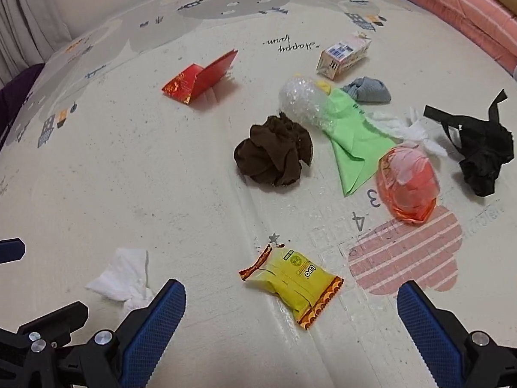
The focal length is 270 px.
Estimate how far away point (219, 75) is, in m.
0.388
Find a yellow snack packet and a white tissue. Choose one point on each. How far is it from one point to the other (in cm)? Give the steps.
Yellow snack packet: at (281, 270), depth ≈ 24.1 cm
White tissue: at (123, 279), depth ≈ 25.5 cm
Difference in the image plane ≈ 18.7 cm
Depth difference = 25.5 − 24.1 = 1.4 cm
Total distance = √(difference in the image plane² + depth difference²) = √(18.7² + 1.4²) = 18.8 cm
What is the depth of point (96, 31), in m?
0.717
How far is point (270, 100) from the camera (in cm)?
38.6
